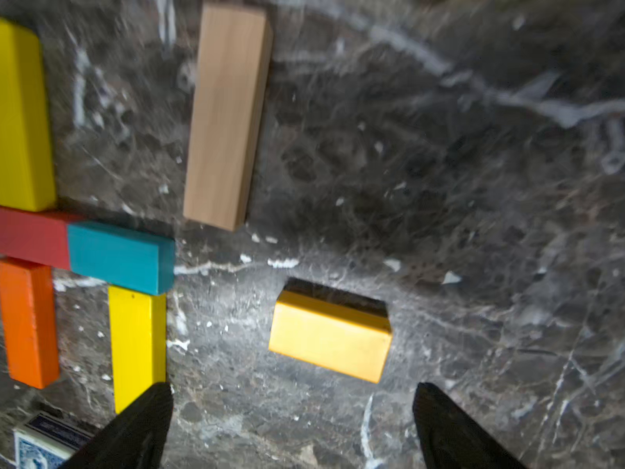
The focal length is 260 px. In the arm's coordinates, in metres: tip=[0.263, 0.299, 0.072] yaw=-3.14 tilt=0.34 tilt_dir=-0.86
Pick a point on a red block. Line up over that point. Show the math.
Red block: at (27, 235)
Where the gripper would land: (311, 327)
Gap right in the image ≈ -0.176 m
Gap up in the image ≈ 0.038 m
Image right, in the arm's axes = (cos(yaw), sin(yaw)) = (cos(-3.14), sin(-3.14)) = (-1.000, -0.002)
Image up, in the arm's axes = (-sin(yaw), cos(yaw)) = (0.002, -1.000)
Move = gap right × image right + gap up × image up = -0.176 × (-1.000, -0.002) + 0.038 × (0.002, -1.000) = (0.176, -0.038) m
New position = tip + move = (0.263, 0.299) + (0.176, -0.038) = (0.439, 0.261) m
Length of the move = √(0.176² + (-0.038)²) = 0.180 m
Lined up before moving (within 0.02 m)? 0.180 ≥ 0.02, so no
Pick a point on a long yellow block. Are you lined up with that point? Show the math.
Long yellow block: at (137, 310)
Where the gripper would land: (311, 327)
Gap right in the image ≈ -0.105 m
Gap up in the image ≈ -0.002 m
Image right, in the arm's axes = (cos(yaw), sin(yaw)) = (cos(-3.14), sin(-3.14)) = (-1.000, -0.002)
Image up, in the arm's axes = (-sin(yaw), cos(yaw)) = (0.002, -1.000)
Move = gap right × image right + gap up × image up = -0.105 × (-1.000, -0.002) + (-0.002) × (0.002, -1.000) = (0.105, 0.002) m
New position = tip + move = (0.263, 0.299) + (0.105, 0.002) = (0.368, 0.301) m
Length of the move = √(0.105² + 0.002²) = 0.105 m
Lined up (within 0.02 m)? 0.105 ≥ 0.02, so no
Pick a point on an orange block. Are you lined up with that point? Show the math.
Orange block: at (25, 282)
Where the gripper would land: (311, 327)
Gap right in the image ≈ -0.188 m
Gap up in the image ≈ 0.008 m
Image right, in the arm's axes = (cos(yaw), sin(yaw)) = (cos(-3.14), sin(-3.14)) = (-1.000, -0.002)
Image up, in the arm's axes = (-sin(yaw), cos(yaw)) = (0.002, -1.000)
Move = gap right × image right + gap up × image up = -0.188 × (-1.000, -0.002) + 0.008 × (0.002, -1.000) = (0.188, -0.008) m
New position = tip + move = (0.263, 0.299) + (0.188, -0.008) = (0.451, 0.291) m
Length of the move = √(0.188² + (-0.008)²) = 0.188 m
Lined up (within 0.02 m)? 0.188 ≥ 0.02, so no
